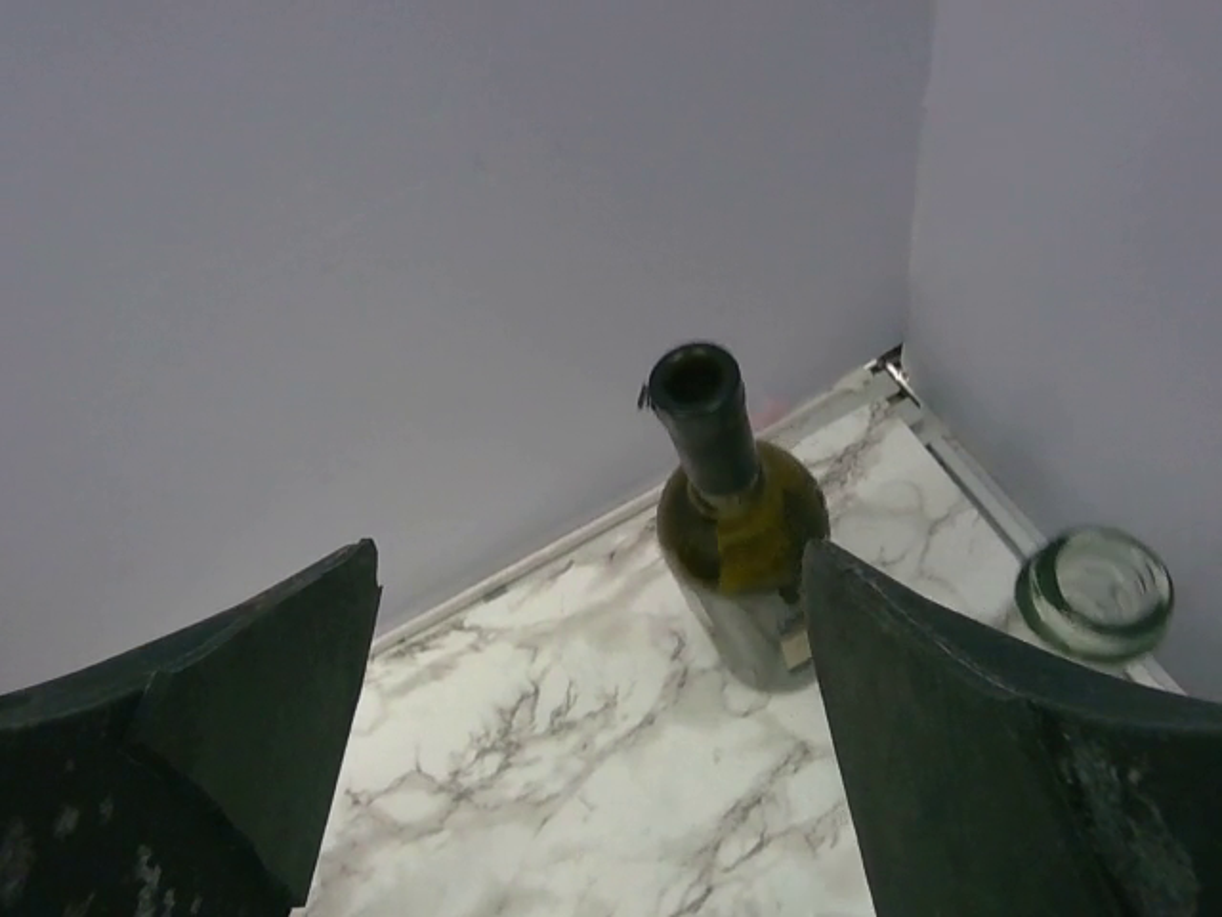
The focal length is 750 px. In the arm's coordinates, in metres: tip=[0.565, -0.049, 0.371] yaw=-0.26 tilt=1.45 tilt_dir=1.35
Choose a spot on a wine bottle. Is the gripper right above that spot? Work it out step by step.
Wine bottle: at (739, 507)
Where the gripper would land: (772, 811)
Error right in the image ≈ 0.019 m (as if seen from straight overhead; perspective puts the point's pixel left of the landing spot)
Error up in the image ≈ 0.079 m
Image right, in the arm's axes = (cos(yaw), sin(yaw)) = (cos(-0.26), sin(-0.26)) = (0.966, -0.257)
Image up, in the arm's axes = (-sin(yaw), cos(yaw)) = (0.257, 0.966)
Move = error right * image right + error up * image up = 0.019 * (0.966, -0.257) + 0.079 * (0.257, 0.966) = (0.039, 0.071) m
Goal = tip + move = (0.565, -0.049) + (0.039, 0.071) = (0.604, 0.022) m
Distance to move = sqrt(0.039^2 + 0.071^2) = 0.081 m
Lined up (within 0.02 m)? 0.081 >= 0.02, so no
